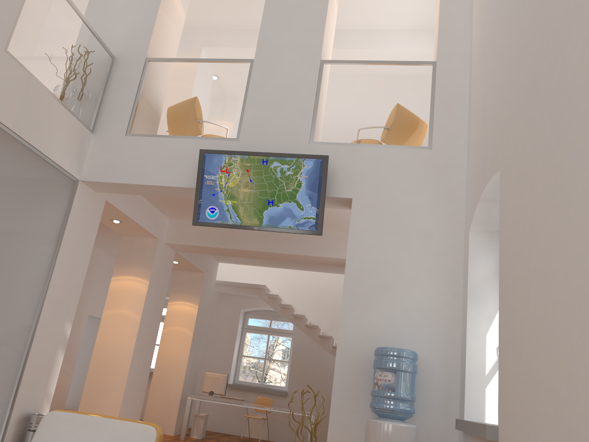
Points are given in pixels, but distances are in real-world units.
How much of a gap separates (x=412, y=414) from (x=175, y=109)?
418 cm

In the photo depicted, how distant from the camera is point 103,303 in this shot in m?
11.4

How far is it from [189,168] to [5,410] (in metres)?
3.05

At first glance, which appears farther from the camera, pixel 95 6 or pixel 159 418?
pixel 159 418

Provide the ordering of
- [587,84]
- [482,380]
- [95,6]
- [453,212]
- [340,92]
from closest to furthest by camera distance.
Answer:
1. [587,84]
2. [482,380]
3. [453,212]
4. [340,92]
5. [95,6]

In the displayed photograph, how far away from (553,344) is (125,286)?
680cm

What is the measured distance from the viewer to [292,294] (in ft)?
38.0

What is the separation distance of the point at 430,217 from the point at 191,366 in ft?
20.8

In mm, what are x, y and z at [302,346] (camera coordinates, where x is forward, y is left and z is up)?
(11175, -183, -2741)

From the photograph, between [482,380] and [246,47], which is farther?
[246,47]

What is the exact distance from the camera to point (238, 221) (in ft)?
17.4

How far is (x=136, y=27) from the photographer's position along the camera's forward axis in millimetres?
6541

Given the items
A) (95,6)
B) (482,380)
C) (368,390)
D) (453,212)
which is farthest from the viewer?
(95,6)

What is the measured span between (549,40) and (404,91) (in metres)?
3.20

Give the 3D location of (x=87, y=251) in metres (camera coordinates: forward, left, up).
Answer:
(6.15, 2.49, -0.36)

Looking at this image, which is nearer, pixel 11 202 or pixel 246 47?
pixel 11 202

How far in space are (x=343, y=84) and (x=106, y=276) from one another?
790 cm

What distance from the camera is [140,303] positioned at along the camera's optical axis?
7.68 m

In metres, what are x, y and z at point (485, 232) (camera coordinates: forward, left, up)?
(4.63, -1.74, -0.11)

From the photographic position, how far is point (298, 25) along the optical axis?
614cm

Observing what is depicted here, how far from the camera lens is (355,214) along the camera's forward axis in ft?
17.1

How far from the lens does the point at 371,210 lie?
520 centimetres

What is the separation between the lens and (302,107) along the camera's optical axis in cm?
574
